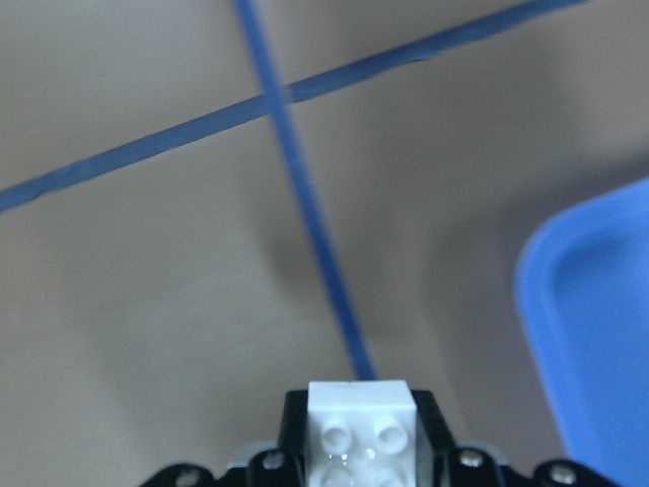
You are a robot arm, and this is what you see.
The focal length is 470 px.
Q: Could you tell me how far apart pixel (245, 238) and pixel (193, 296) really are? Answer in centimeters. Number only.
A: 4
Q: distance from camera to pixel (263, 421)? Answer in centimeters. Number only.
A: 25
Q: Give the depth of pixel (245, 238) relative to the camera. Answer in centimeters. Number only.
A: 25
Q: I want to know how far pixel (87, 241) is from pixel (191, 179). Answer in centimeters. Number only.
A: 6
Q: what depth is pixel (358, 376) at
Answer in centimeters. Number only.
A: 25
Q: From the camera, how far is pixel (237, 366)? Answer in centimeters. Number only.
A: 25
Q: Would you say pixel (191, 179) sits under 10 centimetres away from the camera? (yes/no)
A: No
